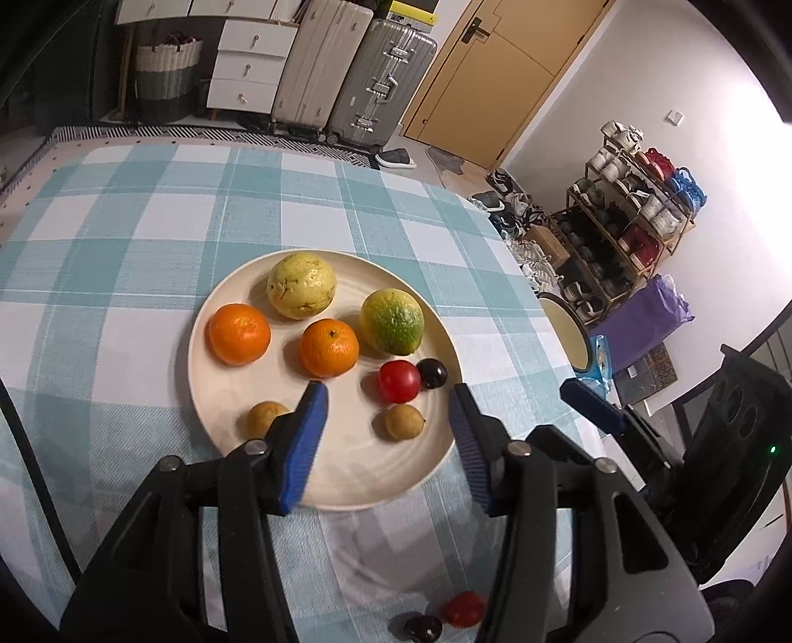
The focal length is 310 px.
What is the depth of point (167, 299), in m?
0.190
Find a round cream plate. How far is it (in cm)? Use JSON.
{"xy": [361, 470], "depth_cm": 18.0}
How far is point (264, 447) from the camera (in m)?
0.076
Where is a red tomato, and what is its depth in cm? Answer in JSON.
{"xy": [397, 378], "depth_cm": 20.5}
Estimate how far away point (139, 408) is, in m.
0.139
